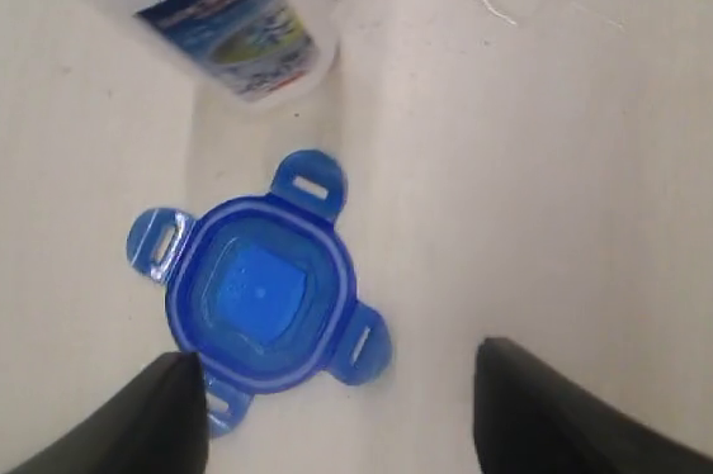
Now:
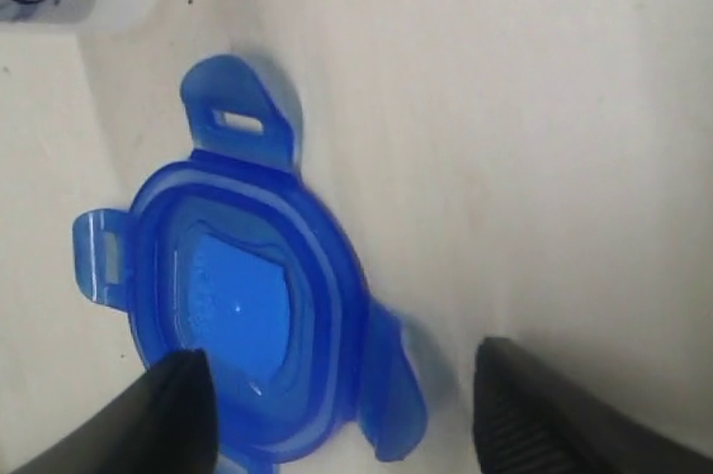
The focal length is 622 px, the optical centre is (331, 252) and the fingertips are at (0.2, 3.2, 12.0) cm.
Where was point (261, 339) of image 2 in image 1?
[273, 315]
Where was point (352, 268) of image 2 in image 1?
[353, 281]
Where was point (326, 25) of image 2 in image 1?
[380, 157]
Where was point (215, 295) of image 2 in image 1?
[244, 283]
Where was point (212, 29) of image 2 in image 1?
[308, 134]
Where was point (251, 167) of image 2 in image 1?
[307, 213]
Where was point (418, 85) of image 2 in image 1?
[420, 199]
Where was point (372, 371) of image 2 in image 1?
[350, 340]
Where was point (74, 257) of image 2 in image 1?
[128, 236]
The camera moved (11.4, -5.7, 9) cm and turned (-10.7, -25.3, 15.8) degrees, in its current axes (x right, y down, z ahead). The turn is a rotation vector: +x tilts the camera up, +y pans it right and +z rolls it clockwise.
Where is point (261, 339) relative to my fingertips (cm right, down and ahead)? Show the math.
Match in image 1: (273, 315)
Lens distortion: small
Corrected for the turn = (273, 315) rotated by (10.7, 25.3, -15.8) degrees = (558, 173)
Shift in x = 558 - 261 = 297 px
Pixels from centre = 558 - 331 = 227 px
Depth = (focal length * move right - pixels from centre * move ahead) / shift = (622 * 11.4 - 227 * 9) / 297 = (7090.8 - 2043) / 297 = 5047.8 / 297 = 17.0 cm
Right of the camera = (x - centre x) * depth / focal length = (261 - 331) * 17.0 / 622 = -1.9 cm
Down from the camera = (y - centre y) * depth / focal length = (339 - 252) * 17.0 / 622 = 2.4 cm
Offset = (right, down, depth) - fingertips = (-1.9, 2.4, 17.0) - (0.2, 3.2, 12.0) = (-2.1, -0.8, 5.0) cm
Would closing now pinch that exact spot? no
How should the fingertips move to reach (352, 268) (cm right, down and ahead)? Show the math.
Match in image 1: (353, 281)
Lens distortion: small
Corrected for the turn = (353, 281) rotated by (10.7, 25.3, -15.8) degrees = (642, 110)
Shift in x = 642 - 352 = 290 px
Pixels from centre = 642 - 331 = 311 px
Depth = (focal length * move right - pixels from centre * move ahead) / shift = (622 * 11.4 - 311 * 9) / 290 = (7090.8 - 2799) / 290 = 4291.8 / 290 = 14.8 cm
Right of the camera = (x - centre x) * depth / focal length = (352 - 331) * 14.8 / 622 = 0.5 cm
Down from the camera = (y - centre y) * depth / focal length = (268 - 252) * 14.8 / 622 = 0.4 cm
Offset = (right, down, depth) - fingertips = (0.5, 0.4, 14.8) - (0.2, 3.2, 12.0) = (0.3, -2.8, 2.8) cm
Would closing now pinch that exact spot? no
